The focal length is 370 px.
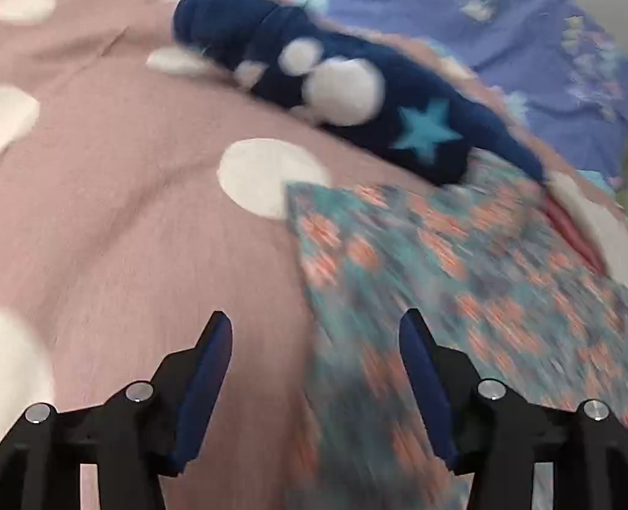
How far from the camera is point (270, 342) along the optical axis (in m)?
0.155

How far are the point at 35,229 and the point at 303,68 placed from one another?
22.1 centimetres

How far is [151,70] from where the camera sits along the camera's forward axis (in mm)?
253

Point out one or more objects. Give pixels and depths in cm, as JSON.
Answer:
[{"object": "floral cloth", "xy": [421, 291], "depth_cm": 19.6}]

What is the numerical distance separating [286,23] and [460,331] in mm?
254

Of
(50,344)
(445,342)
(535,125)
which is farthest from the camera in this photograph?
(535,125)

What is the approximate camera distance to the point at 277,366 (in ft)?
0.489

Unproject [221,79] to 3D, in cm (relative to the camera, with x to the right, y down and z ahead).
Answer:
(-7.9, -14.6, 28.4)

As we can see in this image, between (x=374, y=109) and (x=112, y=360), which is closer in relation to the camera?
(x=112, y=360)

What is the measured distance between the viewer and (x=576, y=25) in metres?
0.755

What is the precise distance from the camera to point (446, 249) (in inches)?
8.81

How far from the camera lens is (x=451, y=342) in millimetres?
191

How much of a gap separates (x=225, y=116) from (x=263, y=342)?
160 millimetres

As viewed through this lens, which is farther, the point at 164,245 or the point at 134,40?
the point at 134,40

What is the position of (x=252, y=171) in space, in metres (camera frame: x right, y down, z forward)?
(-0.035, -0.048, 0.209)

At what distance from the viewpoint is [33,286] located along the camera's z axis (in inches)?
4.75

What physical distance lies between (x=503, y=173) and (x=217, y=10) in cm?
26.8

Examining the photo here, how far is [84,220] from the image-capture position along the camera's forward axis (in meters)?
0.148
